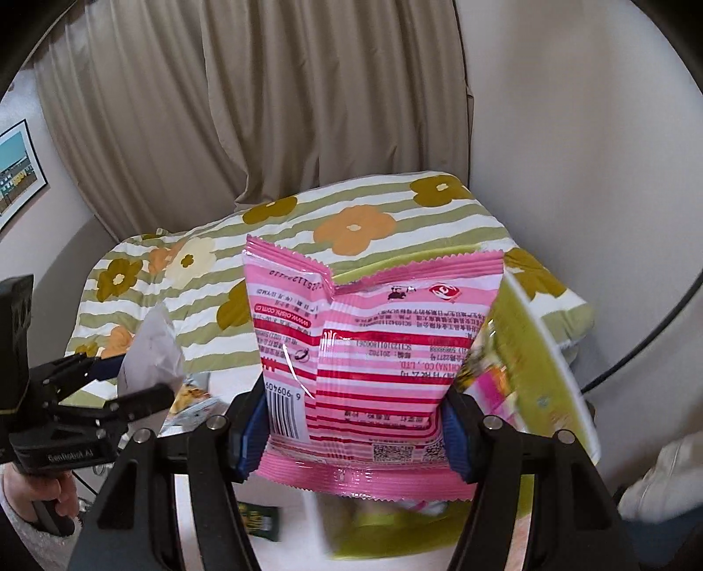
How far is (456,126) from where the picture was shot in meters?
1.057

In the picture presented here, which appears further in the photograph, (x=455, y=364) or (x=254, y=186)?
(x=254, y=186)

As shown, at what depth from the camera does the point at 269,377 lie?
0.292 feet

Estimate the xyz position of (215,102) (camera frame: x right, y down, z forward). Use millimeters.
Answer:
(-576, -821, 800)

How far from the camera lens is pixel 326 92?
0.947m

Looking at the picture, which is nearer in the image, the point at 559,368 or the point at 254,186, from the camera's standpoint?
the point at 559,368

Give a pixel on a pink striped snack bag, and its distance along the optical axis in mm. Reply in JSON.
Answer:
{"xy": [374, 352], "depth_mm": 85}

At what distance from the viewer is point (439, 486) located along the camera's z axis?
0.323ft

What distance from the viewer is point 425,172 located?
1142mm

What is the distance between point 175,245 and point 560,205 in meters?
1.680

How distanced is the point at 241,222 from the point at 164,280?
436 millimetres

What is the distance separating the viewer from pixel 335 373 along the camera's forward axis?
0.279 ft

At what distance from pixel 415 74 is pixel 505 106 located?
466mm

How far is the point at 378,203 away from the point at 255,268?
99.0 centimetres

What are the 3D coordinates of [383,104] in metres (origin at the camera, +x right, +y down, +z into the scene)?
(0.142, -0.922, 1.039)

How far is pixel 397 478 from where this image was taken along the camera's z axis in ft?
0.333

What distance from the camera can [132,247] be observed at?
3.594 ft

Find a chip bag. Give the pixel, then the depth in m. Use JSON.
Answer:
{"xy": [193, 398], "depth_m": 0.333}

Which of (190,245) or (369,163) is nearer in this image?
(190,245)
